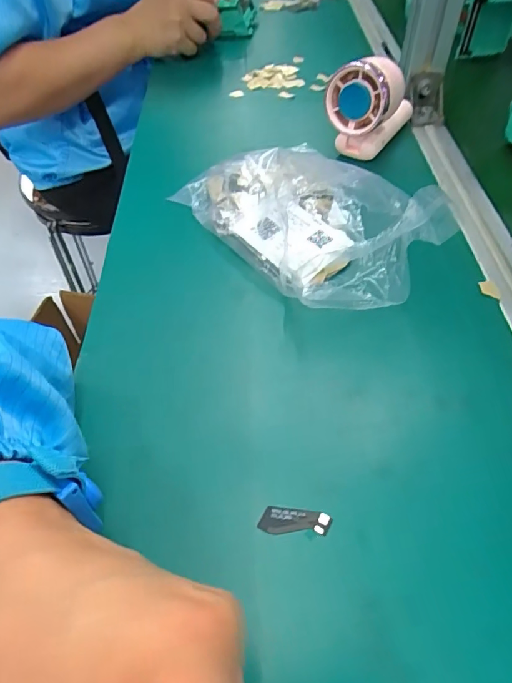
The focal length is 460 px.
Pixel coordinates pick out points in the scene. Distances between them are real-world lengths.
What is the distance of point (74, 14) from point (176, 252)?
43.0 cm

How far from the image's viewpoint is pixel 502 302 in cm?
34.0

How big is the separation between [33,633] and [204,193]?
366 millimetres

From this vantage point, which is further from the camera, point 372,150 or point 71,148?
point 71,148

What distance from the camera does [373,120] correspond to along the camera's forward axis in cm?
42.5

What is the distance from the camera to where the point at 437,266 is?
0.322 m

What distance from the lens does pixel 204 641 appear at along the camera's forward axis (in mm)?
117

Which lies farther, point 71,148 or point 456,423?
point 71,148

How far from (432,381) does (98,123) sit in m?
0.628

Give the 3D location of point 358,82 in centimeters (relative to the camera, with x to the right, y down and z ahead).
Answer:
(9.0, -22.8, 40.8)

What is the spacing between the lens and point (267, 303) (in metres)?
0.352

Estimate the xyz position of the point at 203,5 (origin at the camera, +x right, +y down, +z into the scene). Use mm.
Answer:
(-68, -435, 600)

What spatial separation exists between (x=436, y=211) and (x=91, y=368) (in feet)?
0.848

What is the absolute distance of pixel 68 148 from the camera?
0.715 m

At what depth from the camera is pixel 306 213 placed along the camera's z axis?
0.385 meters

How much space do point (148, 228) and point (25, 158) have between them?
1.503 feet

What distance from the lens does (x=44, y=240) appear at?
235.0cm

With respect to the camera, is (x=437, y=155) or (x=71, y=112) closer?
(x=437, y=155)

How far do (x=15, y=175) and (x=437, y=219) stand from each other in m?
2.275

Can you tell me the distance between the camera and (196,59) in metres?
0.645

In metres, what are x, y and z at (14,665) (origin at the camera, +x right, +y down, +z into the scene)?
(-0.060, 0.081, 0.115)

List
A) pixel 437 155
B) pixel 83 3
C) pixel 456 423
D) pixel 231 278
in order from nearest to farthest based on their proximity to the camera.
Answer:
pixel 456 423
pixel 231 278
pixel 437 155
pixel 83 3

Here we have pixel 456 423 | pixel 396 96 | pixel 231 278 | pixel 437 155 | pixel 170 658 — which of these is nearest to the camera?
pixel 170 658
